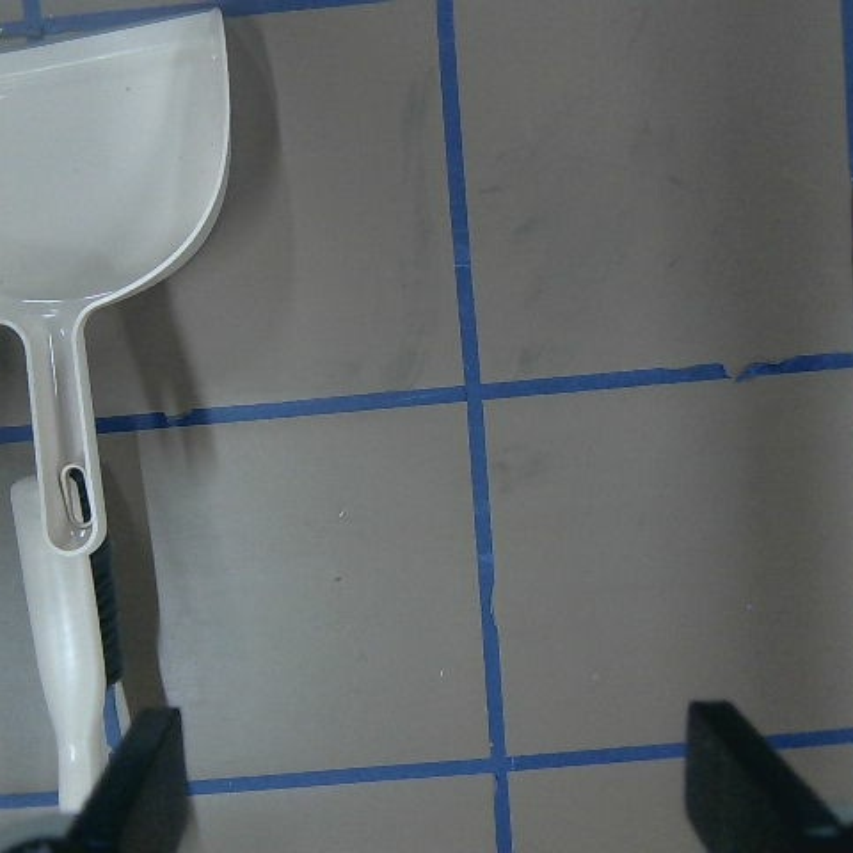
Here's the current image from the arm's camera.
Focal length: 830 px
Input: how much further forward from the fingertips to the dustpan at <47, 176>
Tell me briefly.
Output: About 34.6 cm.
Input: For alignment with the dustpan at <47, 176>, is a rightward move of the end effector required? True or false?
Output: False.
Input: What's the gripper-frame vertical offset between the gripper's line and the dustpan at <47, 176>? Tell me briefly.
Output: Moving 17.2 cm up aligns it.
